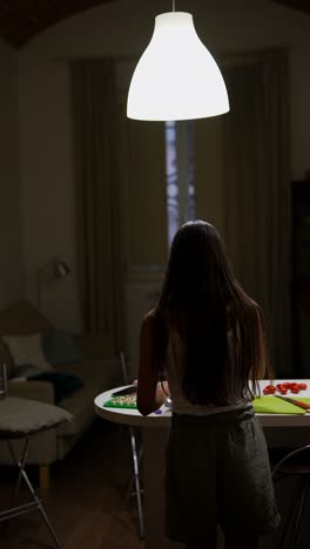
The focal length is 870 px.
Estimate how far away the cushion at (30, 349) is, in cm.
637.1
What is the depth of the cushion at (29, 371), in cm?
588.1
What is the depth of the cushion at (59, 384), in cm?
576.2
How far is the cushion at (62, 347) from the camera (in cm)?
671.9
